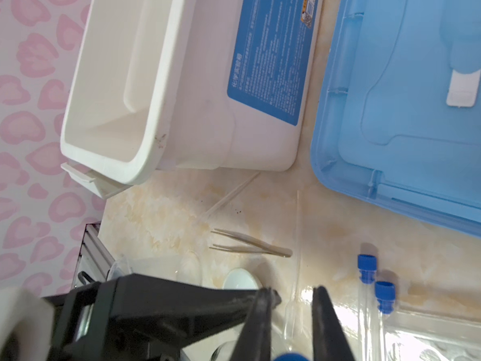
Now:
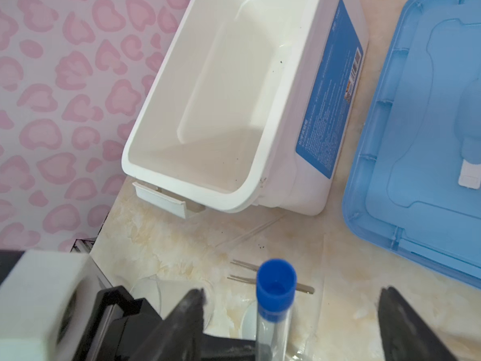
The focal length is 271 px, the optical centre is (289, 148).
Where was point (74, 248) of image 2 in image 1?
[86, 233]
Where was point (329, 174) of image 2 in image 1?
[294, 120]
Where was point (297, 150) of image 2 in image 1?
[230, 95]
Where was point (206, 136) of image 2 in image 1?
hidden
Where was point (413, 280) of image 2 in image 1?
[397, 231]
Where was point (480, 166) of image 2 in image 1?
[475, 75]
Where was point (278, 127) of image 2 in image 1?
[171, 64]
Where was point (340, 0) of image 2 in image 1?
out of view
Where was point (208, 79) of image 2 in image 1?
[149, 33]
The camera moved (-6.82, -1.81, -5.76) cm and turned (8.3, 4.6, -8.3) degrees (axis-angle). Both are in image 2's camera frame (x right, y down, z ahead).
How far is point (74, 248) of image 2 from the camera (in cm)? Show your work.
In image 1: (86, 233)
Lens distortion: small, but non-square pixels can throw off triangulation
Depth by eye ≈ 67.6 cm
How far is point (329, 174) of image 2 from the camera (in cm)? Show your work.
In image 1: (294, 120)
Lens distortion: small
Corrected for the turn = (294, 120) rotated by (-8.3, -4.6, 8.3) degrees = (273, 159)
Disparity in x = 273 − 329 = -56 px
Pixels from centre = 273 − 289 = -16 px
Depth = (focal length × move right − pixels from centre × move ahead) / disparity = (271 × (-6.82) − (-16) × (-5.76)) / (-56) = (-1848.22 − 92.16) / (-56) = -1940.38 / (-56) = 34.6 cm
